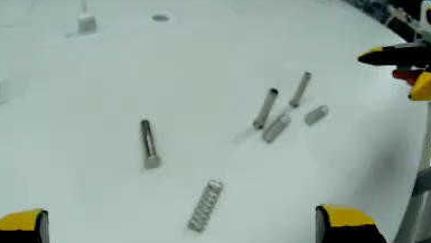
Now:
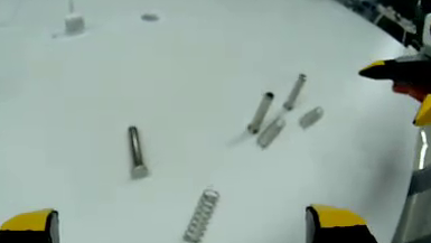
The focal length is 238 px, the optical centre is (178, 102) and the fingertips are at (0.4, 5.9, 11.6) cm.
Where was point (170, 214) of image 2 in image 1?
[177, 203]
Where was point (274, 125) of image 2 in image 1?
[279, 122]
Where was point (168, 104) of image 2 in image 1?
[177, 100]
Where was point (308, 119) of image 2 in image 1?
[313, 116]
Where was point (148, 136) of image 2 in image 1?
[160, 129]
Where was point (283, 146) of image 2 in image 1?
[288, 142]
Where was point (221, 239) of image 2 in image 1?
[224, 228]
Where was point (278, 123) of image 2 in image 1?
[282, 120]
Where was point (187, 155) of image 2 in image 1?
[195, 148]
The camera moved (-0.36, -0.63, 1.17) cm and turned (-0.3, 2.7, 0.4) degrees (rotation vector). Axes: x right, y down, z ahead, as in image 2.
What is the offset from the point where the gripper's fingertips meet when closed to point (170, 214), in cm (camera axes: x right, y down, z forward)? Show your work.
Same point in image 1: (177, 203)
Lens distortion: too large to triangulate
Depth by eye: about 19.5 cm
Right of the camera: about -0.7 cm
Down from the camera: about 10.0 cm
Offset = (right, down, depth) - fingertips = (-0.7, 10.0, 19.5) - (0.4, 5.9, 11.6) = (-1.1, 4.1, 7.9) cm
Would the fingertips close on that exact spot? no
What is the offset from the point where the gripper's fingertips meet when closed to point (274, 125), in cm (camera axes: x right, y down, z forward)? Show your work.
Same point in image 1: (279, 122)
Lens distortion: small
Without the rotation = (279, 122) rotated by (0.3, -2.7, -0.4) degrees = (266, 120)
Disparity in x = 266 - 274 = -8 px, too small to triangulate
Depth by eye: about 28.3 cm
Right of the camera: about 12.2 cm
Down from the camera: about 3.0 cm
Offset = (right, down, depth) - fingertips = (12.2, 3.0, 28.3) - (0.4, 5.9, 11.6) = (11.8, -2.9, 16.7) cm
Would the fingertips close on that exact spot? no
